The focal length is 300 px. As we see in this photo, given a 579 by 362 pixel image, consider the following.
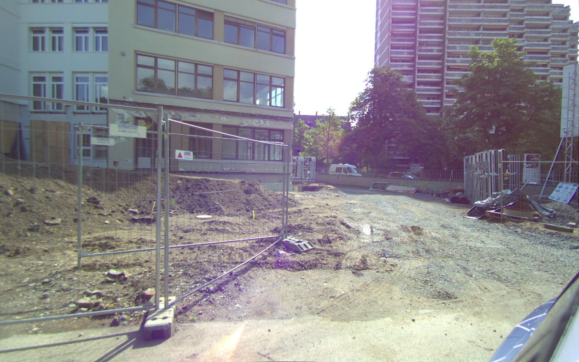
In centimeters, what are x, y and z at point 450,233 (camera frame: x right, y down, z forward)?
(432, 142, 787)

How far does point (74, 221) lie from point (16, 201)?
1110 mm

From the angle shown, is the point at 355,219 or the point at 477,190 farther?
the point at 477,190

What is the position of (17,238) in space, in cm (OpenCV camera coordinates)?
(-476, 105, 531)

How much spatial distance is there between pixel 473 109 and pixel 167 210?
21.7 metres

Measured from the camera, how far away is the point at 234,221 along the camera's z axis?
8.47 m

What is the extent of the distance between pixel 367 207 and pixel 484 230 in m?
5.16

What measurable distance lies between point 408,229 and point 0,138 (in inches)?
1216

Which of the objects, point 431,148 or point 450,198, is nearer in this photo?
point 450,198

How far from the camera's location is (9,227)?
5.62m

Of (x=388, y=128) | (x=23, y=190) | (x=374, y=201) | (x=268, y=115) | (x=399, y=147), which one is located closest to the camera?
(x=23, y=190)

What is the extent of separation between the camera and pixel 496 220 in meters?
9.84

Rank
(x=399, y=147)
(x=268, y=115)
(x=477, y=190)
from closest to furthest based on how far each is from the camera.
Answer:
(x=477, y=190), (x=268, y=115), (x=399, y=147)

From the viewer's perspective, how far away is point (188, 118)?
21.3 metres

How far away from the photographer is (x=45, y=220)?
6005 mm

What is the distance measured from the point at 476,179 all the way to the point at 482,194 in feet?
11.1

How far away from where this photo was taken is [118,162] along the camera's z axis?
19.5m

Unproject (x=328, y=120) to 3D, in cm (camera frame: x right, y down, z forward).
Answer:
(612, -789, 4276)

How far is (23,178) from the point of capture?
7.16 meters

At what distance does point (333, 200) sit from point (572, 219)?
8.96 m

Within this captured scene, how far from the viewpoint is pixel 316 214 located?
1020 centimetres

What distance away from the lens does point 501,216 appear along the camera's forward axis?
9815 mm

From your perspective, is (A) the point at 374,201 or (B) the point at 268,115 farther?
(B) the point at 268,115
